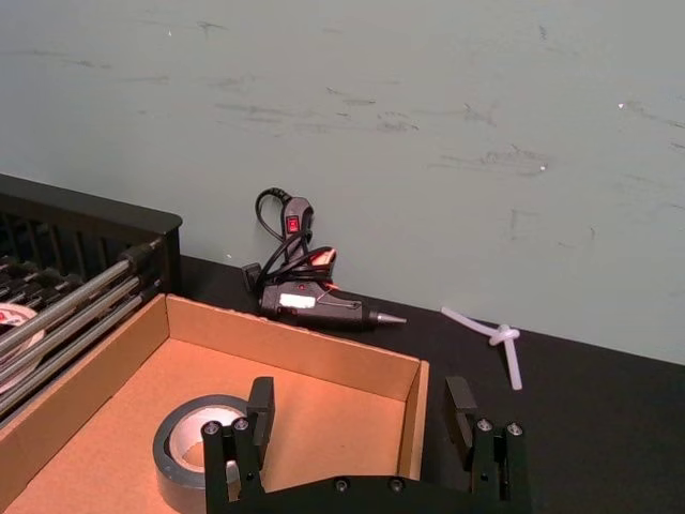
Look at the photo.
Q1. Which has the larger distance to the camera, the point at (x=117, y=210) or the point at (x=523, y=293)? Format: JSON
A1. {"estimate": "point at (x=523, y=293)"}

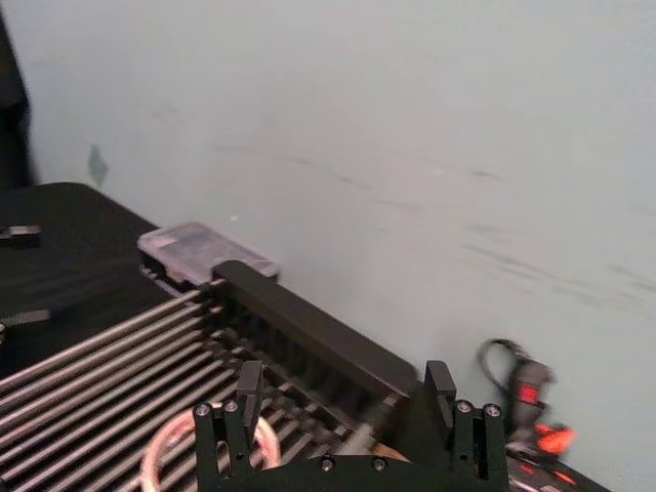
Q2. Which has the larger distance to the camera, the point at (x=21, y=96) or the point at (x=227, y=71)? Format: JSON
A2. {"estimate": "point at (x=21, y=96)"}

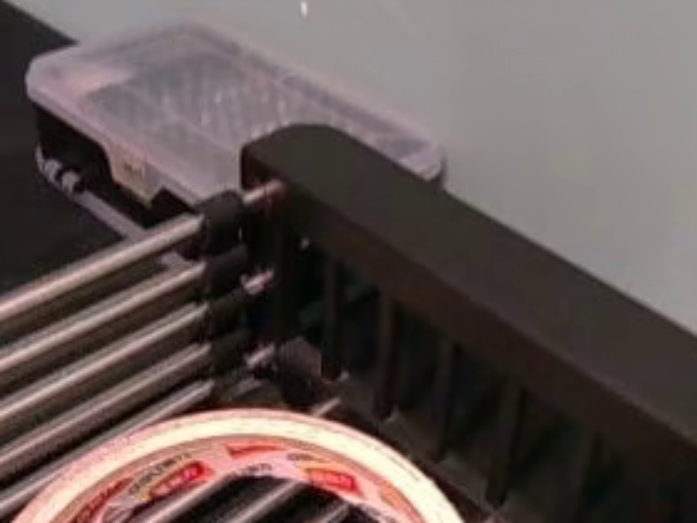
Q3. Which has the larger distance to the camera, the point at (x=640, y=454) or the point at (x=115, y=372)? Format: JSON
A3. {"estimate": "point at (x=115, y=372)"}

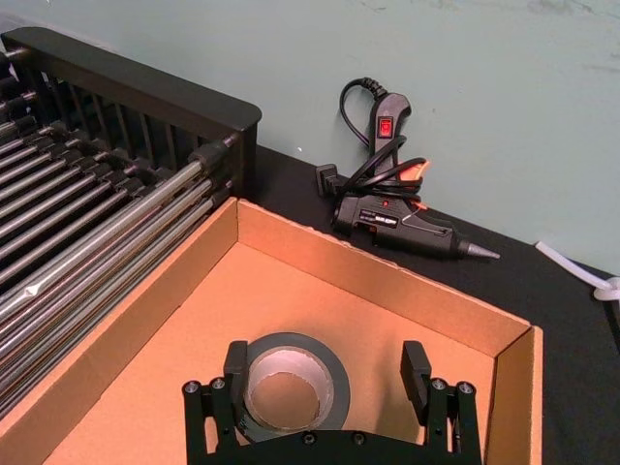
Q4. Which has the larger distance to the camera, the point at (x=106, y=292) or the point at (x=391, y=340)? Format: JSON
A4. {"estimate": "point at (x=391, y=340)"}

